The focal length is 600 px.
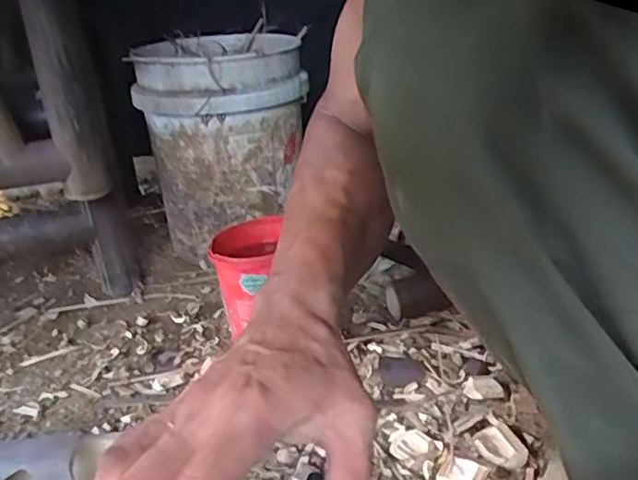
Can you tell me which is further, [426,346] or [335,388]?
[426,346]

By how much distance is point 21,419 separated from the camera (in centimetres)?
74.2

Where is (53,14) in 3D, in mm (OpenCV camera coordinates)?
(-357, -302, 799)

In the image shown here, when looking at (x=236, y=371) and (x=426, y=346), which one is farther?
(x=426, y=346)

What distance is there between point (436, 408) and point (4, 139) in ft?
2.349

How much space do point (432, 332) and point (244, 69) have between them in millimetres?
495

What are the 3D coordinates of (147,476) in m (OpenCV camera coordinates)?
(-0.067, 0.093, 0.234)

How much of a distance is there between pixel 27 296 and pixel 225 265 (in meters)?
0.470

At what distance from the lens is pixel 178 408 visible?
0.884 feet

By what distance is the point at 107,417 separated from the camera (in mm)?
723

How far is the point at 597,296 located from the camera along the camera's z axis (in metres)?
0.219

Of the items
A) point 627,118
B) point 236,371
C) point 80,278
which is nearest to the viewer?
point 627,118

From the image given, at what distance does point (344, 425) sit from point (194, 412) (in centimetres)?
6.6

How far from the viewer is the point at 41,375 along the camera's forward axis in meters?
0.827

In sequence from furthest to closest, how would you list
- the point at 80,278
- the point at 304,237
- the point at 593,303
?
the point at 80,278
the point at 304,237
the point at 593,303

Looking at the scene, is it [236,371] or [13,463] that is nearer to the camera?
[236,371]

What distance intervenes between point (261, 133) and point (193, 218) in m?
0.198

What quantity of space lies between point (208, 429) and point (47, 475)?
1.306 ft

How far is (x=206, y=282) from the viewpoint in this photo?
1.024 meters

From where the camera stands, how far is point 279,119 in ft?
3.313

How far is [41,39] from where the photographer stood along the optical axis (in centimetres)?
79.1

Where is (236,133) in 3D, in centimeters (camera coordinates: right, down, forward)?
(-13.6, -17.5, 98.2)

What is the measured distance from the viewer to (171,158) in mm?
1018
